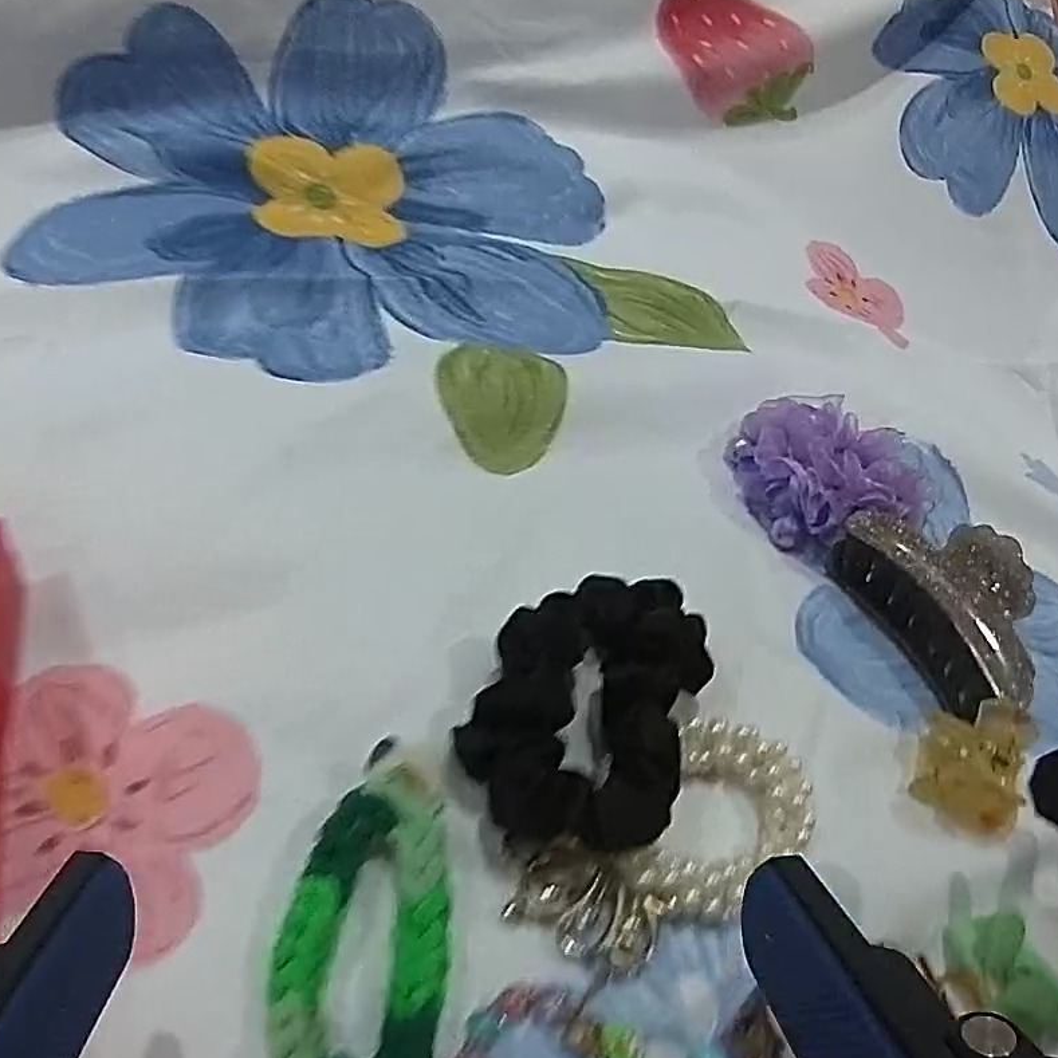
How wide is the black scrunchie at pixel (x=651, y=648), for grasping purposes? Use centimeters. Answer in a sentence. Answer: The black scrunchie at pixel (x=651, y=648) has a width of 4.7 centimeters.
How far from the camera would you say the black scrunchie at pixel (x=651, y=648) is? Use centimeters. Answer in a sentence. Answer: The black scrunchie at pixel (x=651, y=648) appears at a camera distance of 21.2 centimeters.
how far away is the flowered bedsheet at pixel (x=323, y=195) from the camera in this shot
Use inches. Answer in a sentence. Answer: The depth of the flowered bedsheet at pixel (x=323, y=195) is 13.7 inches.
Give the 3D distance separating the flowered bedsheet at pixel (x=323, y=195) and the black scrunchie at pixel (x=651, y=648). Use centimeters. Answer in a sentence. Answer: The flowered bedsheet at pixel (x=323, y=195) and the black scrunchie at pixel (x=651, y=648) sit about 27.3 centimeters from each other.
